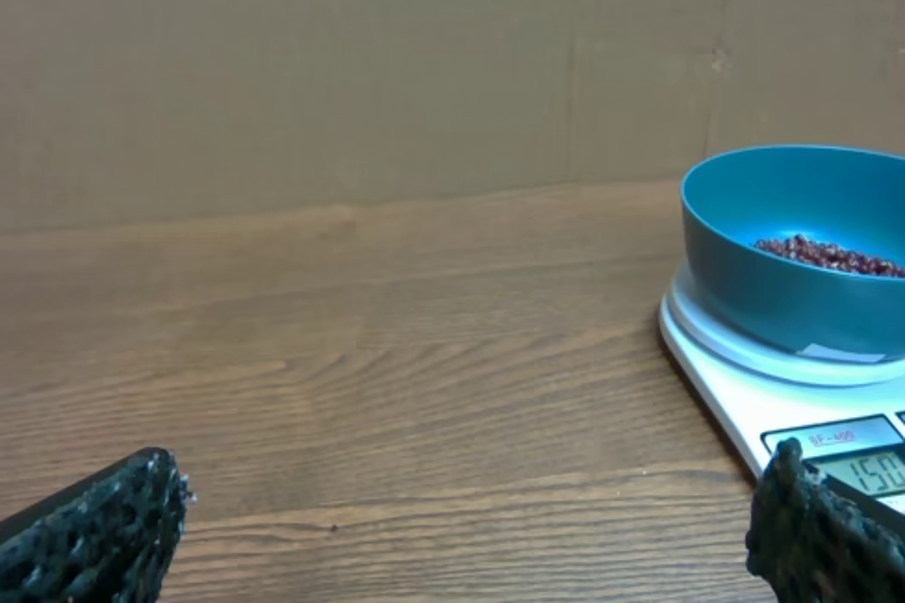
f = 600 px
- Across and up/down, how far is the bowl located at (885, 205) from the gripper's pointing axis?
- right 259 millimetres, then down 57 millimetres
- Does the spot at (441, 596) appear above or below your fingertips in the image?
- below
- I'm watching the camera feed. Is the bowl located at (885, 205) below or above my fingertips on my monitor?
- above
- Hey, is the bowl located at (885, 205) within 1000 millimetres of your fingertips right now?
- yes
